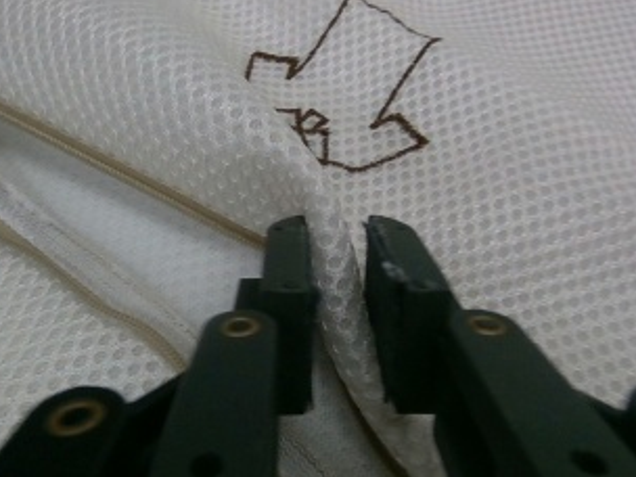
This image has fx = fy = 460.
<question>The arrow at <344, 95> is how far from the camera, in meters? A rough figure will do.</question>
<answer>0.14 meters</answer>
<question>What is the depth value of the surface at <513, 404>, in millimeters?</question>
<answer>56 millimeters</answer>
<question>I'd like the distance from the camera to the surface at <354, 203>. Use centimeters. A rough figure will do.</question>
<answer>11 centimeters</answer>
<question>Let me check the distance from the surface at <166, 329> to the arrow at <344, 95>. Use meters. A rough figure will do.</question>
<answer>0.09 meters</answer>
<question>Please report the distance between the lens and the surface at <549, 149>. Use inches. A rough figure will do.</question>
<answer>5 inches</answer>
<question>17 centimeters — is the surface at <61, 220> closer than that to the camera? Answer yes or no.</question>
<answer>yes</answer>
